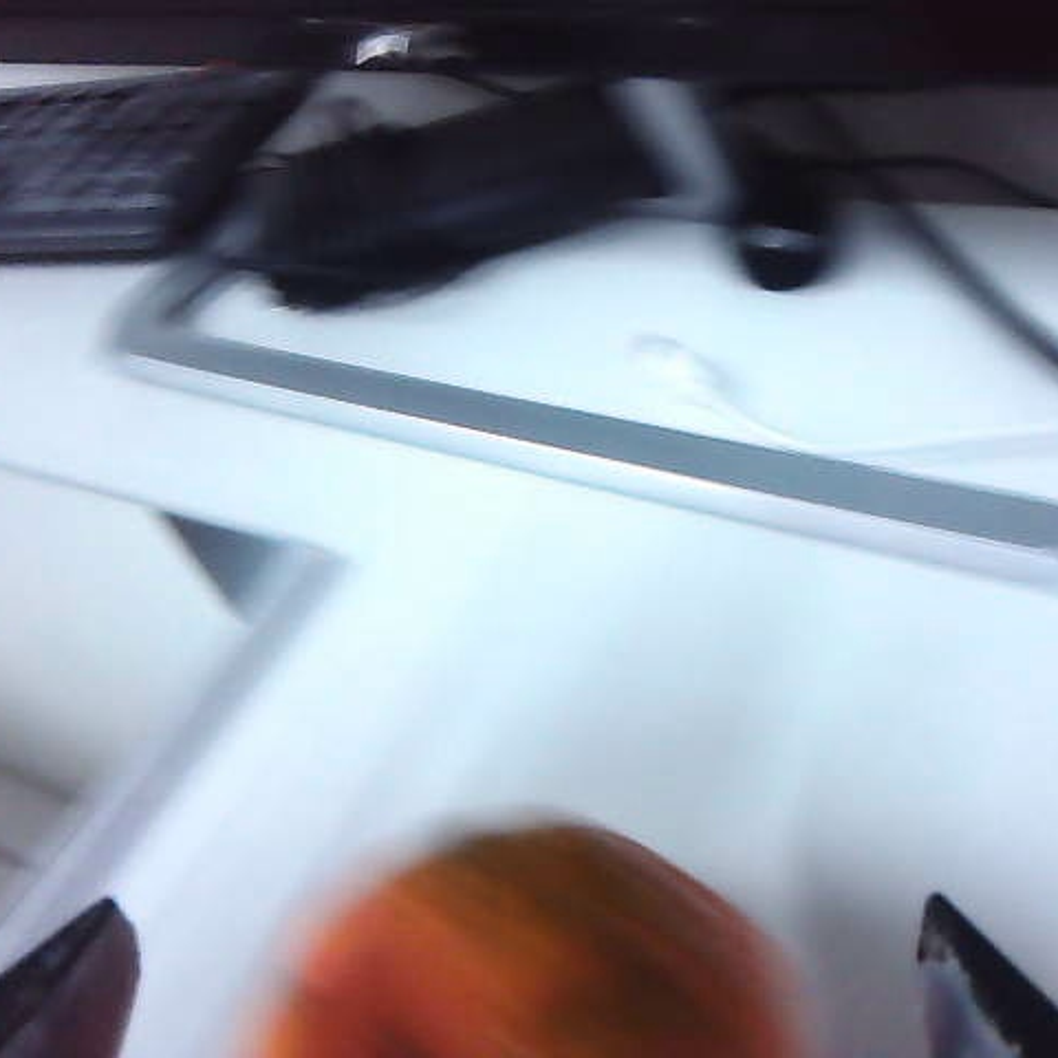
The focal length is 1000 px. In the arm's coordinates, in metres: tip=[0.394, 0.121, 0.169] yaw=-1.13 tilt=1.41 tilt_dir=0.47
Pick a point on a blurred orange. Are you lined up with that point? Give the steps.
Blurred orange: at (543, 937)
Going straight down, the gripper lands at: (556, 992)
Error right in the picture ≈ -0.001 m
Error up in the picture ≈ 0.006 m
Picture right, in the arm's axes = (cos(yaw), sin(yaw)) = (cos(-1.13), sin(-1.13)) = (0.427, -0.904)
Picture up, in the arm's axes = (-sin(yaw), cos(yaw)) = (0.904, 0.427)
Move = error right × picture right + error up × picture up = -0.001 × (0.427, -0.904) + 0.006 × (0.904, 0.427) = (0.005, 0.003) m
New position = tip + move = (0.394, 0.121) + (0.005, 0.003) = (0.399, 0.124) m
Length of the move = √(0.005² + 0.003²) = 0.006 m
Lined up (within 0.02 m)? 0.006 < 0.02, so yes
